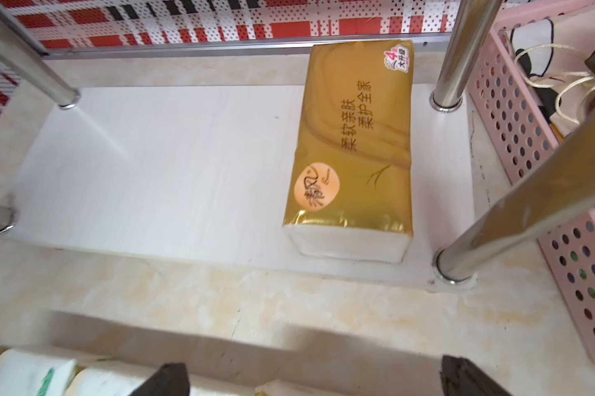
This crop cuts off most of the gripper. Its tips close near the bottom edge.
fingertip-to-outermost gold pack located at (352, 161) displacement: 0.025 m to the right, 0.041 m up, 0.119 m forward
